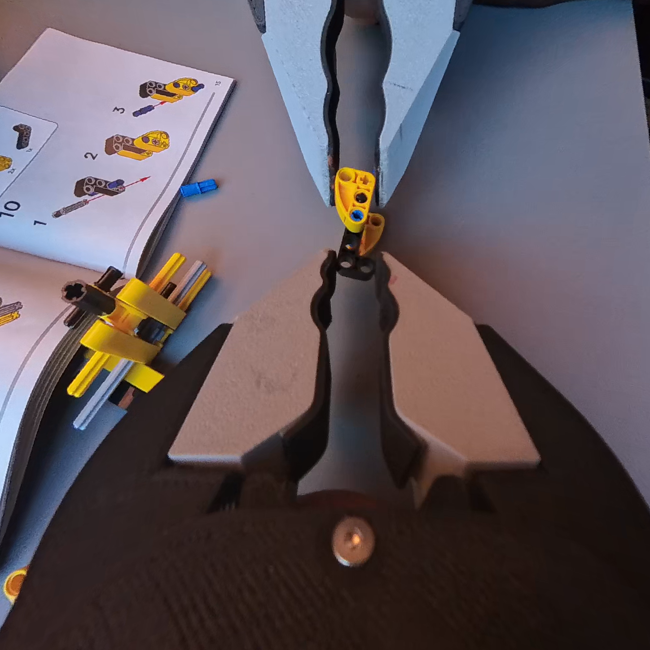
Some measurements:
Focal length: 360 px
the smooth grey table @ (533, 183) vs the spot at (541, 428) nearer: The spot at (541, 428).
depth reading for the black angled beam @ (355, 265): 14 cm.
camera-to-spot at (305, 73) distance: 12 cm.
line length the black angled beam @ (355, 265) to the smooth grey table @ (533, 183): 12 cm.
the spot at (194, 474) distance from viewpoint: 7 cm.
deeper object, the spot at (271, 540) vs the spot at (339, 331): The spot at (339, 331).
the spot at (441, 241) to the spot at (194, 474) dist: 15 cm.
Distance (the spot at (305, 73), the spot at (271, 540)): 14 cm.
